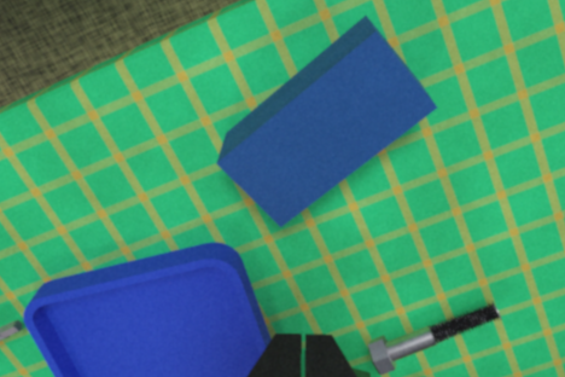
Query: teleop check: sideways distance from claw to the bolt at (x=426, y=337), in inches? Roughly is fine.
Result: 3 to the right
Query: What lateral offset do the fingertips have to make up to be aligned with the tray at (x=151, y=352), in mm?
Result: 95 to the left
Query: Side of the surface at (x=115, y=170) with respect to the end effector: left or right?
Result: left
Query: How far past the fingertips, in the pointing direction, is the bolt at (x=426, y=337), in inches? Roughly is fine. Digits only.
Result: 6
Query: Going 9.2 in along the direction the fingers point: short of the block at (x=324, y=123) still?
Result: no
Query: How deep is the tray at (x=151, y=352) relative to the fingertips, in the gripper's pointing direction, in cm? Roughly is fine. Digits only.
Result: 17
